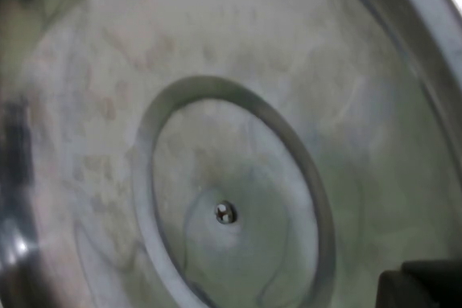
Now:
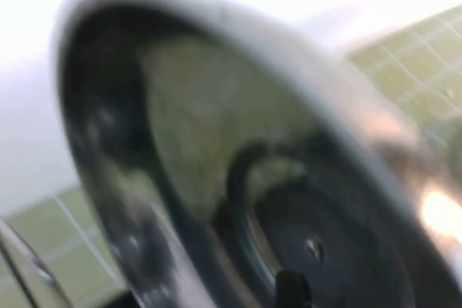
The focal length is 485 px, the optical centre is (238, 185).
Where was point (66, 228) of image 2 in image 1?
out of view
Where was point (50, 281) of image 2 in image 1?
out of view
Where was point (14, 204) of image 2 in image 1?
out of view
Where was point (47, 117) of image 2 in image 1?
out of view
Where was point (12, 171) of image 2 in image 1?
out of view
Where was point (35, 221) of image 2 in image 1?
out of view
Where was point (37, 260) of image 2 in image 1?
out of view
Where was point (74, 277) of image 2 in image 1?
out of view
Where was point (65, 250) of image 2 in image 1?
out of view
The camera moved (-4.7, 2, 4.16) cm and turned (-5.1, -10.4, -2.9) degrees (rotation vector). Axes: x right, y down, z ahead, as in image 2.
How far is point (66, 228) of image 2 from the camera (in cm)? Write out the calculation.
Same point in image 1: out of view, so can't triangulate
Estimated depth ≈ 36.4 cm
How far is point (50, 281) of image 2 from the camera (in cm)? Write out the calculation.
Same point in image 1: out of view, so can't triangulate
Estimated depth ≈ 33.8 cm
